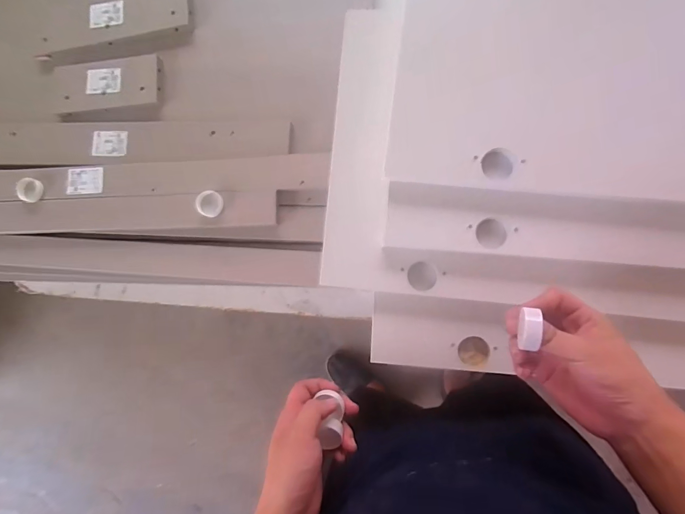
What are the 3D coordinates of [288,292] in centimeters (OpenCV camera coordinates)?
(-8.5, 5.5, 60.0)

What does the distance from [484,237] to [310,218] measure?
23.6 cm

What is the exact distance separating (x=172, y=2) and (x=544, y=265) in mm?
668

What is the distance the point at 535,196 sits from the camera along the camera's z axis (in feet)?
1.428

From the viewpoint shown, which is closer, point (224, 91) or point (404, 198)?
point (404, 198)

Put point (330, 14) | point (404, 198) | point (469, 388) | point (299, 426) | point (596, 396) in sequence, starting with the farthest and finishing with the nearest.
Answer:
point (469, 388)
point (330, 14)
point (404, 198)
point (299, 426)
point (596, 396)

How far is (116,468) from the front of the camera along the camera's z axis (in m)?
1.222

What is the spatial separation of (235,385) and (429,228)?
3.552 ft

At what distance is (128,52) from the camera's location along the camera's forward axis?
614mm

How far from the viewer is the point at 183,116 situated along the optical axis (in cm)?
60.1

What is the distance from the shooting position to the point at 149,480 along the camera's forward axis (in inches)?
48.38

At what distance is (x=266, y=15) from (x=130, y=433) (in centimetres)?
128.8

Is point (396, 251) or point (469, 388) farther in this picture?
point (469, 388)

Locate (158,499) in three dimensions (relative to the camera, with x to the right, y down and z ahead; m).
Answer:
(-0.595, 0.783, 1.226)

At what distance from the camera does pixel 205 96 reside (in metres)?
0.598

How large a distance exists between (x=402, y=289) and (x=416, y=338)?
64mm

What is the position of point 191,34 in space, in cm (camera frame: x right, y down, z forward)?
(-24.1, -35.6, 60.8)

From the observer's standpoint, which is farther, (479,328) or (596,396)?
(479,328)

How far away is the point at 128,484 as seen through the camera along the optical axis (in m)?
1.212

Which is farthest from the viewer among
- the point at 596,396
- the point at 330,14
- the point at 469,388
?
the point at 469,388

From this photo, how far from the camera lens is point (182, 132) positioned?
592 millimetres

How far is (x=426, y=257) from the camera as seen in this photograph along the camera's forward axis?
1.513ft

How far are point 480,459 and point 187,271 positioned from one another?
47.0 centimetres
